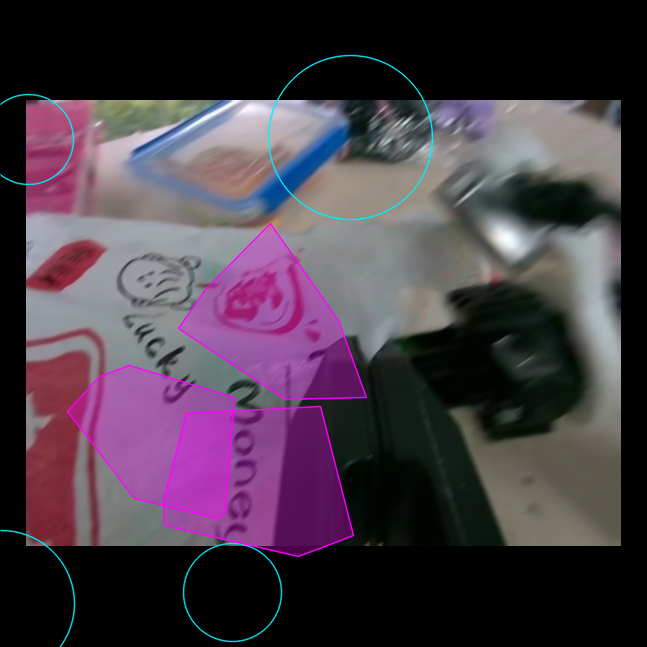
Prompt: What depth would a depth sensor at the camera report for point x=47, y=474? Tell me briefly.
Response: The depth is 3.8 inches.

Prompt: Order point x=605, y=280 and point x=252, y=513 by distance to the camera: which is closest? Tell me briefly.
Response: It looks like point x=252, y=513 is nearer.

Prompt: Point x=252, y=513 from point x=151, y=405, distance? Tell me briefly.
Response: About 1.7 inches.

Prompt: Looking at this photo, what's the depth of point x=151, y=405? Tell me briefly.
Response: Somewhere near 4.1 inches.

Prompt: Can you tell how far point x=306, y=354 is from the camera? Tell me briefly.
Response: About 4.3 inches from the camera.

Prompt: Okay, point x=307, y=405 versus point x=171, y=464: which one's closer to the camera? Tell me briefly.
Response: point x=307, y=405

